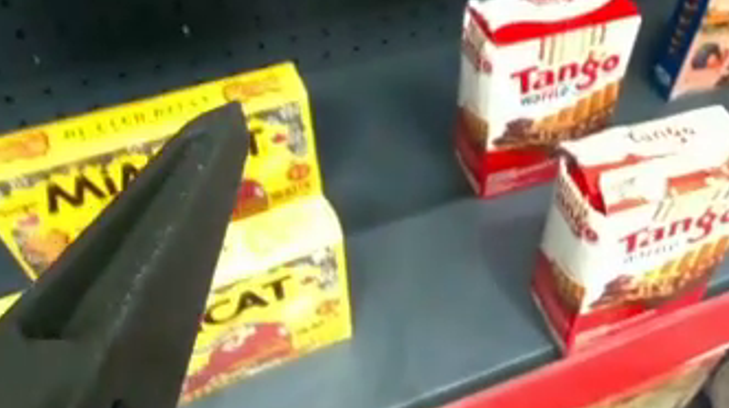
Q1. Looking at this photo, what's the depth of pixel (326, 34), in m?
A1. Roughly 0.540 m.

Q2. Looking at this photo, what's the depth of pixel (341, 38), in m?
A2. Roughly 0.547 m.

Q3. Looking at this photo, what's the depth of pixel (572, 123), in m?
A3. Roughly 0.444 m.

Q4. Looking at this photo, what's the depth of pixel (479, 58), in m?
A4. Roughly 0.394 m.

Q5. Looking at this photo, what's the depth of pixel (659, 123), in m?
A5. Roughly 0.333 m.

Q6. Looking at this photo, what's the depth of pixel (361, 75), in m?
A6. Roughly 0.559 m.

